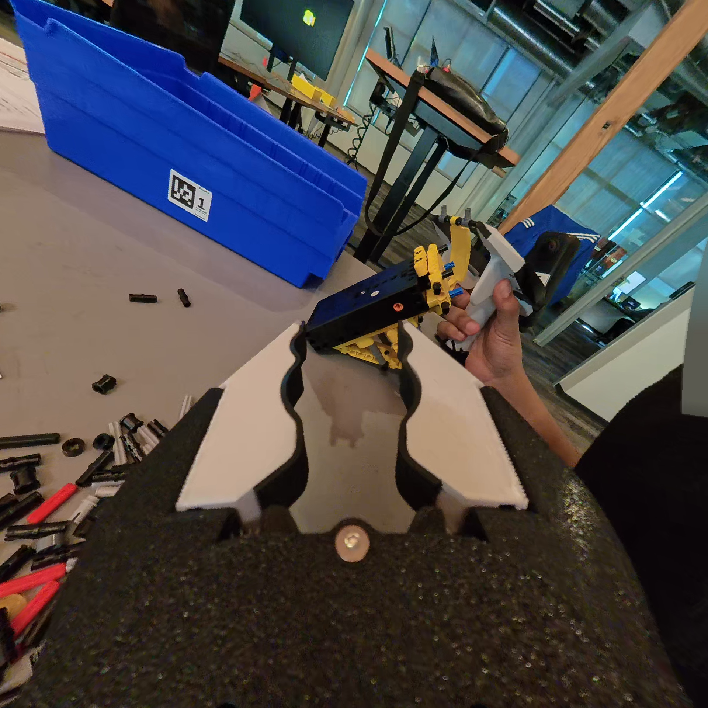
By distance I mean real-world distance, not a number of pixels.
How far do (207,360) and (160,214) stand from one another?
0.194m

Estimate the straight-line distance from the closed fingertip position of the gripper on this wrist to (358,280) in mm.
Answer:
288

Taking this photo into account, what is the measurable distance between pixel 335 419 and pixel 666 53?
292.6 centimetres

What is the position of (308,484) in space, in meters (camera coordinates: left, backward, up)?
(0.027, -0.179, -0.079)

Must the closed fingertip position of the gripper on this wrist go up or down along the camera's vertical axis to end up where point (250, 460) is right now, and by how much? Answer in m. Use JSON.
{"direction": "down", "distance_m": 0.040}

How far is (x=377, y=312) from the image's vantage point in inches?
8.96

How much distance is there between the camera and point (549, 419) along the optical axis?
1.164 ft

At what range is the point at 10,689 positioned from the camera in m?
0.087

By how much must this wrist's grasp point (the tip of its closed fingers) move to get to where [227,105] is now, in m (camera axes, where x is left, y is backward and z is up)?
(0.170, -0.245, 0.318)

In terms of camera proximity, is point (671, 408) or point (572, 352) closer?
point (671, 408)

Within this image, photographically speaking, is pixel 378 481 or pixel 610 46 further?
pixel 610 46

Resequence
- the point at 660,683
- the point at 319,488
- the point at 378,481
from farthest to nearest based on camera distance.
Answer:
the point at 378,481, the point at 319,488, the point at 660,683

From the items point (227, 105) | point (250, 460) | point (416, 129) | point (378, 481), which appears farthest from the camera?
point (416, 129)

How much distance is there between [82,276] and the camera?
201 millimetres

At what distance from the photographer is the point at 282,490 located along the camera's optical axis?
0.069 metres

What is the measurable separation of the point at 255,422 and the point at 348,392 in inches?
6.84

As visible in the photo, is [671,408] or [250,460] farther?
[671,408]

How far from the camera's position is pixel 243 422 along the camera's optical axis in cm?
8.1

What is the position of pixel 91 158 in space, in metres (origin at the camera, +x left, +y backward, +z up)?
(0.244, -0.276, 0.182)

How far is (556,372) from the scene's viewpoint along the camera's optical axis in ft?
10.204

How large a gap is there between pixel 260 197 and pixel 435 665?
310 mm

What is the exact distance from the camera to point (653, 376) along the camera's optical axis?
2306mm

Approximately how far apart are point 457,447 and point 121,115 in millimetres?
358

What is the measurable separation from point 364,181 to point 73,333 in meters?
0.391

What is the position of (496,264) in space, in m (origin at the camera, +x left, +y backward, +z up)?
(-0.135, -0.281, 0.085)

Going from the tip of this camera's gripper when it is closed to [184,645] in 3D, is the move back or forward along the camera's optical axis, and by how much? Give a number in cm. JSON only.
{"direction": "back", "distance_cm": 11.2}

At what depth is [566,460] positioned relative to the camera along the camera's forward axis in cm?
34.4
